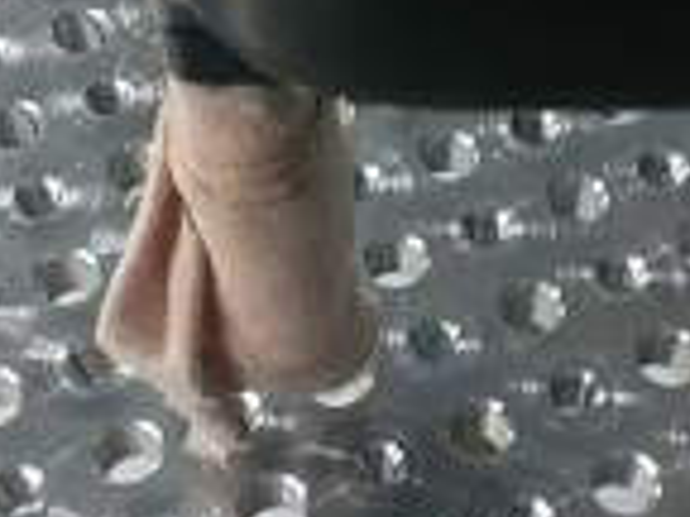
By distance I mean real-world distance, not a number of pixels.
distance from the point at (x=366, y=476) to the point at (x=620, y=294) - 4 cm
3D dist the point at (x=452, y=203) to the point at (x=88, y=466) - 6 cm
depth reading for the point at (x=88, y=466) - 18 cm
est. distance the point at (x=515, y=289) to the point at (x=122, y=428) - 5 cm
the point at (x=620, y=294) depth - 20 cm
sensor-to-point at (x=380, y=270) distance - 20 cm
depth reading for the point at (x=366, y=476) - 18 cm
